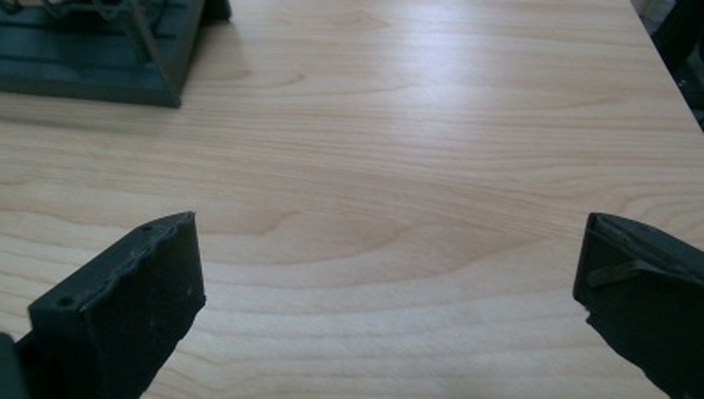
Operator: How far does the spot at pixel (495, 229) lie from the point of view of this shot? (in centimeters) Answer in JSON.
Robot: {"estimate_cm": 16.3}
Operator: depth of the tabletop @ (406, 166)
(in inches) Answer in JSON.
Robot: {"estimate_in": 7.3}
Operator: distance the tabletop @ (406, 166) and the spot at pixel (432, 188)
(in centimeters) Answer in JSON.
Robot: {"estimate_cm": 1.8}
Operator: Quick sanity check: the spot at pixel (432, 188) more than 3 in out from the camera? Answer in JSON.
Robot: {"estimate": true}
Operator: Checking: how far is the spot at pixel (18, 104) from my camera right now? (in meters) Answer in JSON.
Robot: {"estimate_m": 0.220}
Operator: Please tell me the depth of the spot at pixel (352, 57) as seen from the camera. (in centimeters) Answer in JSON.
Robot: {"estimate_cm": 23.8}
